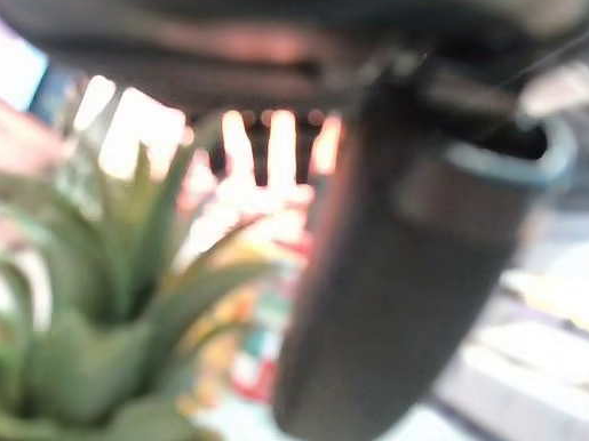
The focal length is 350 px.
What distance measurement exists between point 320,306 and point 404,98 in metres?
0.042

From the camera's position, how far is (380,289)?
0.213ft

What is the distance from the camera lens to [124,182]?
117 mm

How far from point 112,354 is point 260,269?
49 mm

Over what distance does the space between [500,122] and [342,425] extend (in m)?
0.073

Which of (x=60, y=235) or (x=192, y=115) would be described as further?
(x=60, y=235)

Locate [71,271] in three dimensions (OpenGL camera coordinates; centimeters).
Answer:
(-6.9, -1.6, -10.7)

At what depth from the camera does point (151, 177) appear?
0.118m

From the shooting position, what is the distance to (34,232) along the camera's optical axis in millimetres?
107

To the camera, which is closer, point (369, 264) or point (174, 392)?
point (369, 264)

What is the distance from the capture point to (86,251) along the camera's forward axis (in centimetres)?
11.0

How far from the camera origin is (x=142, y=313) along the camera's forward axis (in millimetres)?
111

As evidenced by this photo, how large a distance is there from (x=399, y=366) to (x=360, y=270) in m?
0.025

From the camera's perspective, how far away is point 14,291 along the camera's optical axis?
4.19 inches

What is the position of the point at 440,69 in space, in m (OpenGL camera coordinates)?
(0.023, 0.023, -0.054)

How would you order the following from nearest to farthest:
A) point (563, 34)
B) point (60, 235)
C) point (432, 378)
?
point (563, 34) < point (432, 378) < point (60, 235)

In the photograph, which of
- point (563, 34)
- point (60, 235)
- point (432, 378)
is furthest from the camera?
point (60, 235)

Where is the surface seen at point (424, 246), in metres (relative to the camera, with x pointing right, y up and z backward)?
(0.022, -0.004, -0.058)

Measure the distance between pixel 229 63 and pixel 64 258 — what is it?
0.292 feet

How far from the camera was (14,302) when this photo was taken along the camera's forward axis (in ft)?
0.345

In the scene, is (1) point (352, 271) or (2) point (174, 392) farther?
(2) point (174, 392)

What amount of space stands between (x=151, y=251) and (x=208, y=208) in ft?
0.078

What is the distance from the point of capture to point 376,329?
7.0cm
